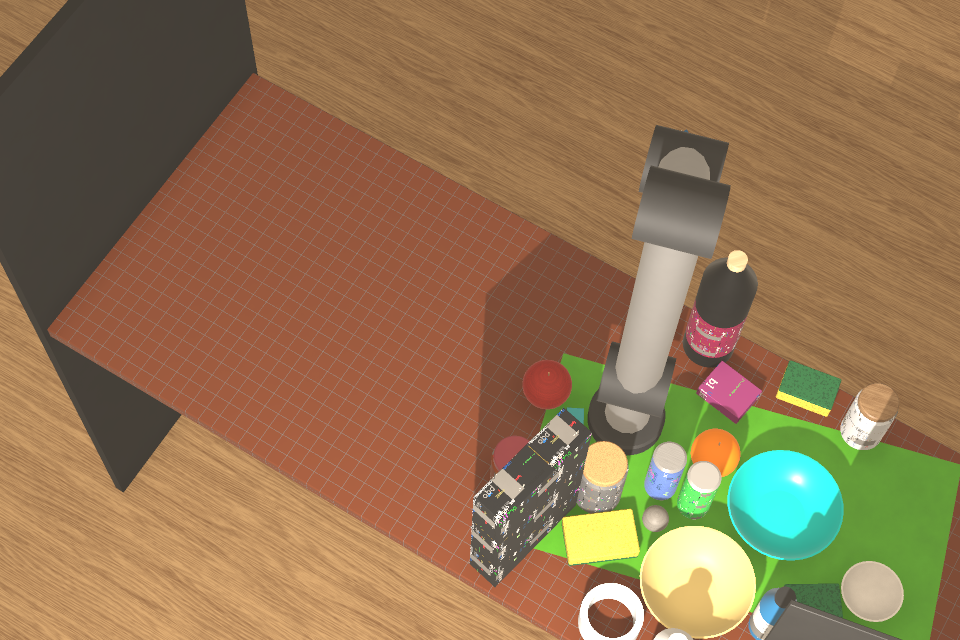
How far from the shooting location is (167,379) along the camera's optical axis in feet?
9.128

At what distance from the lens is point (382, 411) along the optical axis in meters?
2.766

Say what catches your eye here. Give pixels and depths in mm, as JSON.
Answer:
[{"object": "box", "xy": [729, 392], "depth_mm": 2765}, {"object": "bowl", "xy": [872, 591], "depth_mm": 2647}]

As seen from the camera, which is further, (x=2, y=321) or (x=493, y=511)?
(x=2, y=321)

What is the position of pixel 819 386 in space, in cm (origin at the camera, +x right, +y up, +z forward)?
(56.3, -11.0, 276.4)

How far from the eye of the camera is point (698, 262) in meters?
3.797

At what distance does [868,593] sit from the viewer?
264.5 cm

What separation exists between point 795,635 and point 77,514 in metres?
1.765

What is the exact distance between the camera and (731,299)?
259.5cm

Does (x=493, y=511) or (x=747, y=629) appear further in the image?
(x=747, y=629)

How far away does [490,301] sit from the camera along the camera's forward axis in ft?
9.377

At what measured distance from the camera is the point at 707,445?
8.780 feet

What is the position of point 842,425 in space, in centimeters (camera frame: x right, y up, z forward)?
(59.8, -17.4, 274.9)

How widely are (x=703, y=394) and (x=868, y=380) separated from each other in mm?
1028

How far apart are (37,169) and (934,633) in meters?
1.564

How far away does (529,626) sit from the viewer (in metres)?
3.423

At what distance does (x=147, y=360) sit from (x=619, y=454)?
814mm

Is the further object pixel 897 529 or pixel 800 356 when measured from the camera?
pixel 800 356
